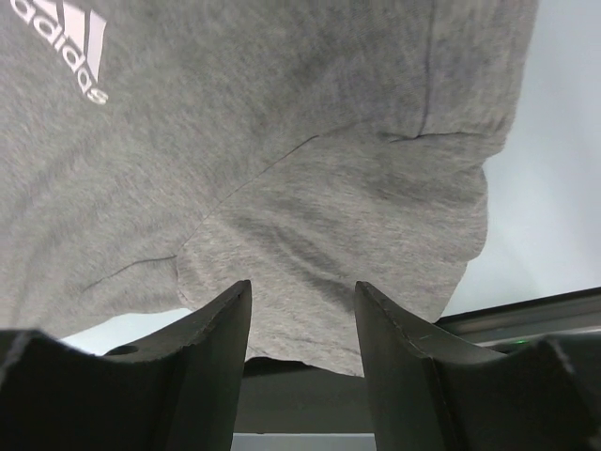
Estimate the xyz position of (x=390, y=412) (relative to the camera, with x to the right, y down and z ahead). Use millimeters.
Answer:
(23, 49, 92)

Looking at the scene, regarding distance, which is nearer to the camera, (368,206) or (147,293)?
(368,206)

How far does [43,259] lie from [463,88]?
1.072 feet

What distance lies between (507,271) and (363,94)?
0.142 metres

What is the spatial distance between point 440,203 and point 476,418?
123mm

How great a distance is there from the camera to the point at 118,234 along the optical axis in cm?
23.4

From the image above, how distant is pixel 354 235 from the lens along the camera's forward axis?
0.188 metres

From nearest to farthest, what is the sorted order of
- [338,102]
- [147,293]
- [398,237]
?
[338,102] < [398,237] < [147,293]

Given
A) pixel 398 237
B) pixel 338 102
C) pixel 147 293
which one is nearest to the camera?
pixel 338 102

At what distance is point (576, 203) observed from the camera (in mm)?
159

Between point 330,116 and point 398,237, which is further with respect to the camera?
point 398,237

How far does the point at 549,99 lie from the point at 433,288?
113mm

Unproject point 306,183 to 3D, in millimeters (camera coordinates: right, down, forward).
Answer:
(2, -20, 170)

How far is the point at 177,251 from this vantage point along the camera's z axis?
23.1 cm

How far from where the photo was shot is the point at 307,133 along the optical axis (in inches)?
5.61

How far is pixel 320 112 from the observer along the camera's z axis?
13.3 cm

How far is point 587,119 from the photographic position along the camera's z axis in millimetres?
135

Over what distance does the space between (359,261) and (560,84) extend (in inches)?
4.79

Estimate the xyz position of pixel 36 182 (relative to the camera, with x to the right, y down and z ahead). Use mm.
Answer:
(-172, -27, 224)

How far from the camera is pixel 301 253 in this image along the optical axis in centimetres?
20.5

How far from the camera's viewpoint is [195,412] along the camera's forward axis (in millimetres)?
77

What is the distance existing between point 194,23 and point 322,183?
0.275 ft

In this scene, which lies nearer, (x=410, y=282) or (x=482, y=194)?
(x=482, y=194)
